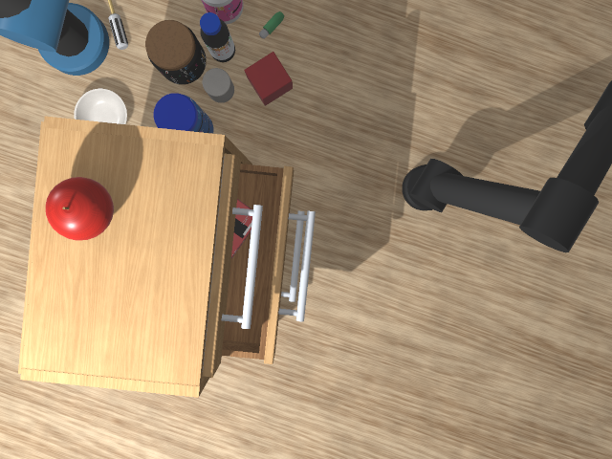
What distance separates the bowl near (x=100, y=107) from the camera? Roughly is fine. Don't use digits.
thirty-eight inches
Does the plug near (x=272, y=25) appear deeper in the image than the surface at (x=190, y=361)?
yes
Please report the distance between the lens and the bottle near (x=217, y=37). Roughly is fine. Don't use digits.
thirty-four inches
The cylinder near (x=218, y=85) is how far from the camera? Roughly is fine. Don't use digits.
thirty-six inches
Figure out whether the surface at (x=302, y=29) or the surface at (x=169, y=273) is nearer the camera.
the surface at (x=169, y=273)
